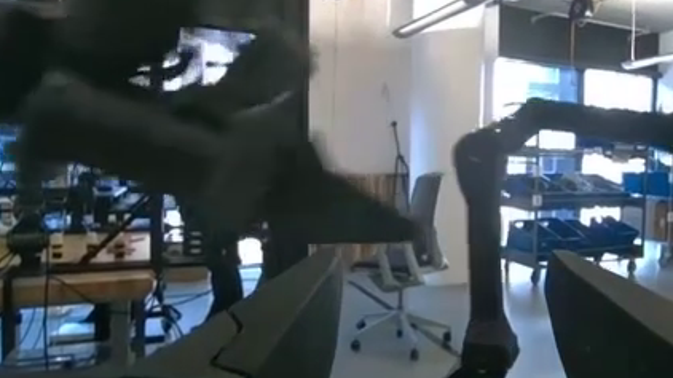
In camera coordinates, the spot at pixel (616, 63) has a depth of 536 centimetres.
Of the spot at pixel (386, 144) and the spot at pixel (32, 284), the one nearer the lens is the spot at pixel (32, 284).
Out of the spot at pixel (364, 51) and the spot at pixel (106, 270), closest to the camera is the spot at pixel (106, 270).
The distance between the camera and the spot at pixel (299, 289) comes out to 9 centimetres.
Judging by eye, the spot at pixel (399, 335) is 335 centimetres from the camera.
